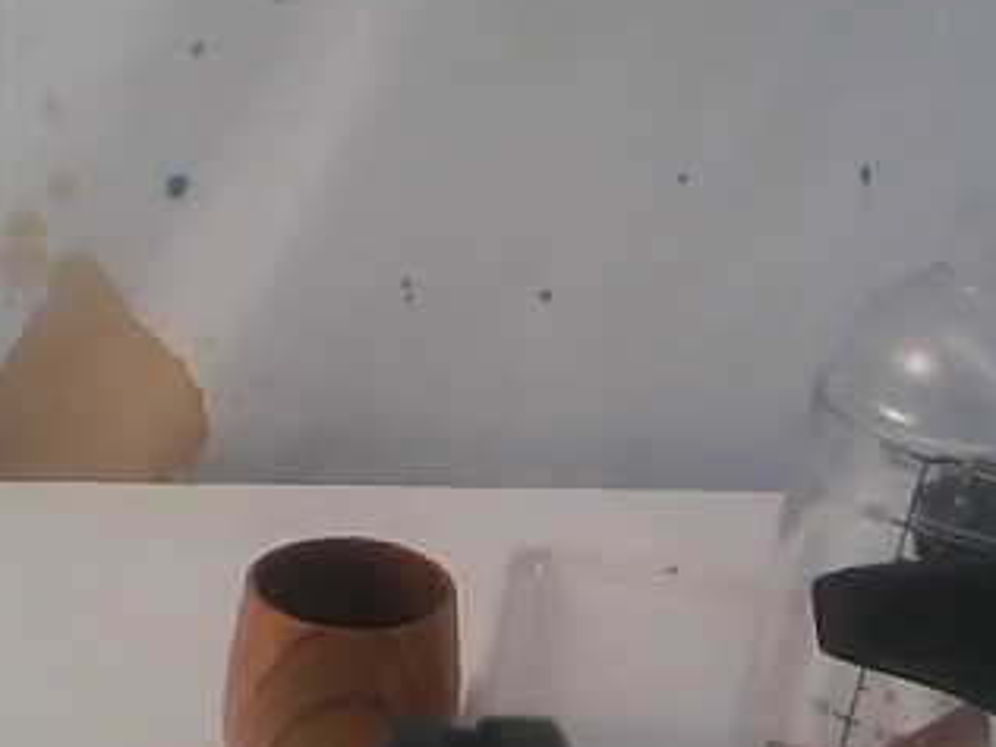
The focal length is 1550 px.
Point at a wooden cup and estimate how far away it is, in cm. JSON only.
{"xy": [348, 682], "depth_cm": 39.6}
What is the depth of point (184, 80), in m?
0.59
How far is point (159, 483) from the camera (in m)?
0.64
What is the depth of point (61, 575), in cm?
55.0
